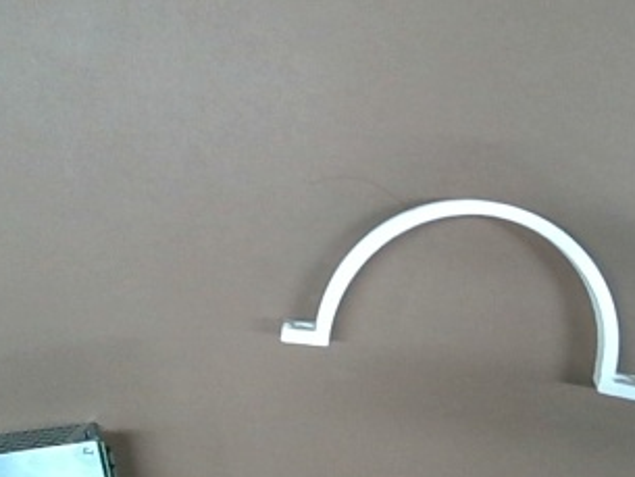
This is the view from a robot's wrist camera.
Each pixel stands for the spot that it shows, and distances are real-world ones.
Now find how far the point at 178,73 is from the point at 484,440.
26.6 centimeters

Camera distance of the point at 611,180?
43.3 centimeters

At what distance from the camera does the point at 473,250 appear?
44.2 centimeters

